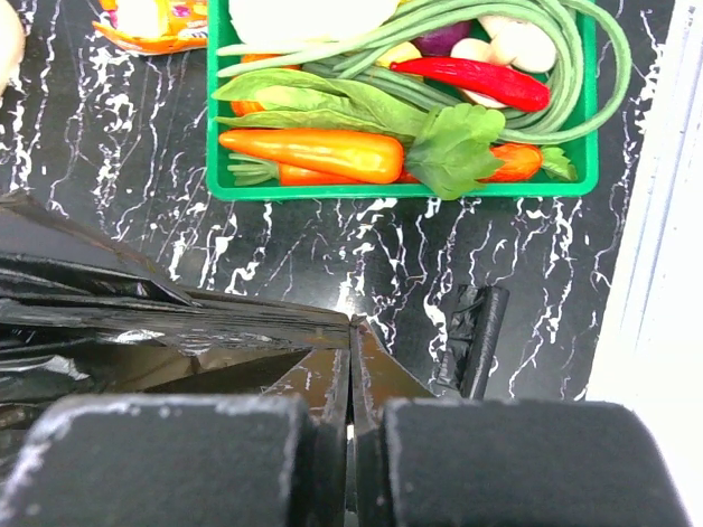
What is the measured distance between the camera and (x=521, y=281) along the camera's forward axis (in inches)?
18.48

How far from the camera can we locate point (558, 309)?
46.7cm

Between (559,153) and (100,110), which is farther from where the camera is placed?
(100,110)

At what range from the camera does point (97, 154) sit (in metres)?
0.50

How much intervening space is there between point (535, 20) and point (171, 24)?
0.36m

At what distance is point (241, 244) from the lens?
0.49 meters

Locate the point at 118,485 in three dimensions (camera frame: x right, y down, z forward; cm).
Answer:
(-1.6, 1.5, 3.0)

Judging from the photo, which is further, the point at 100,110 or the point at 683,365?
the point at 100,110

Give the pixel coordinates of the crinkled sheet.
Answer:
(162, 320)

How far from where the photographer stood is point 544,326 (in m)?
0.47

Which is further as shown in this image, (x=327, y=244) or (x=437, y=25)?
(x=327, y=244)

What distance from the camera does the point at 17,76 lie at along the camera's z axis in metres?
0.50

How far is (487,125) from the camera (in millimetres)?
390

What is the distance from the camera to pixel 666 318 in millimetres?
463

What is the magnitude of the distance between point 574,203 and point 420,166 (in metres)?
0.19

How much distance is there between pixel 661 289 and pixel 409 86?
1.136 ft

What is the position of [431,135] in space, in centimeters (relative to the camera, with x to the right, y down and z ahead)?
(7.4, -11.8, 40.5)

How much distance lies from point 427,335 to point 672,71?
15.51 inches
